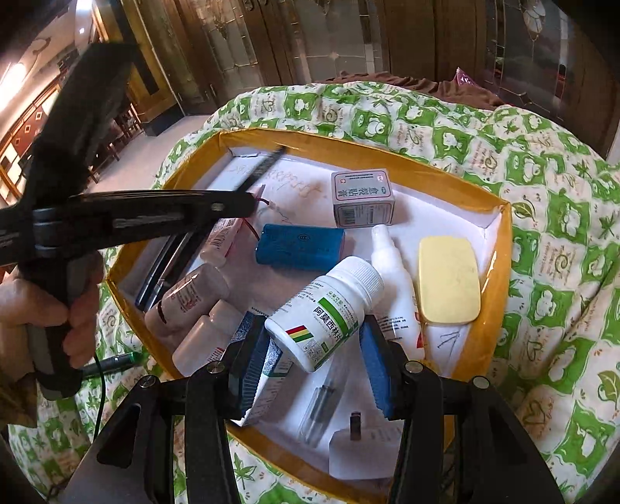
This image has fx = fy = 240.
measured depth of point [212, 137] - 0.240 metres
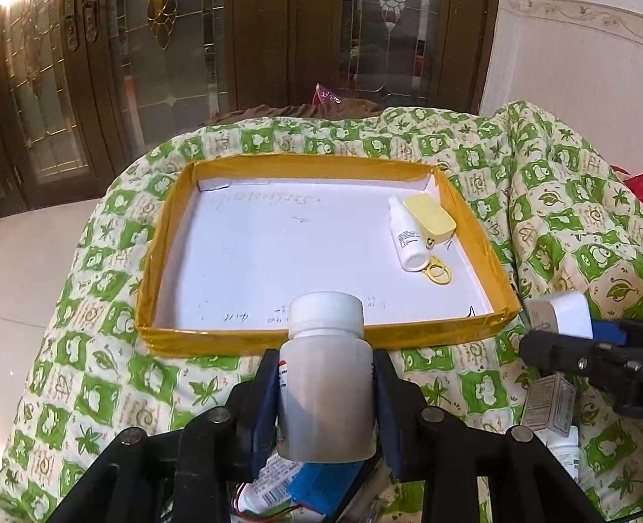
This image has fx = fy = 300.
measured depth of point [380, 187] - 0.384 metres
